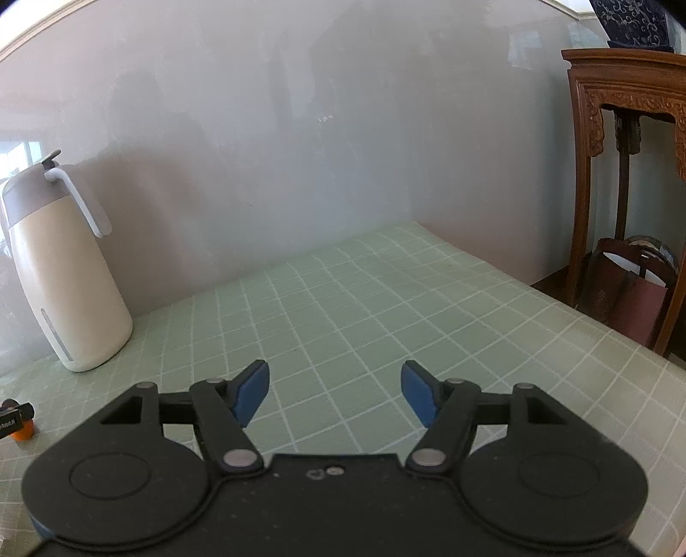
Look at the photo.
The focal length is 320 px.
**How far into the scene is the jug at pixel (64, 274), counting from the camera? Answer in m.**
0.281 m

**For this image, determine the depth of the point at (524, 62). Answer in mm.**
500 mm

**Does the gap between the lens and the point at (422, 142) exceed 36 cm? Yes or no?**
yes

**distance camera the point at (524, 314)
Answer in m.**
0.264 m

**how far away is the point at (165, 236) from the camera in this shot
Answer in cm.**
42.8 cm

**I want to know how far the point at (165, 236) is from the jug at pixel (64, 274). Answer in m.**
0.174 m

